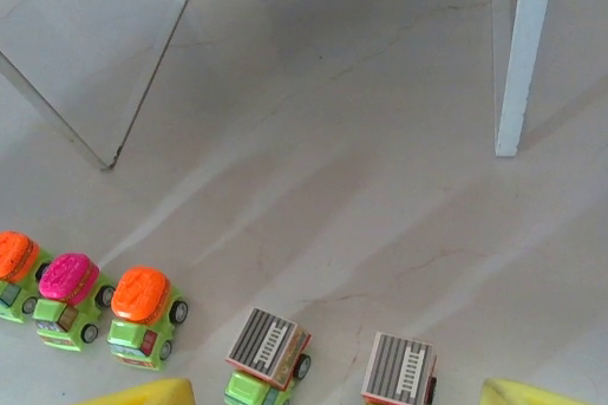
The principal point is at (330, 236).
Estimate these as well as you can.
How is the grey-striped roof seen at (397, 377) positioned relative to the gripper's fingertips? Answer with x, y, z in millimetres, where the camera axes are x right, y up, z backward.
27, -26, -100
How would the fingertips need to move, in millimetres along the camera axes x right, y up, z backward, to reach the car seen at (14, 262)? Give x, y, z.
-191, 18, -182
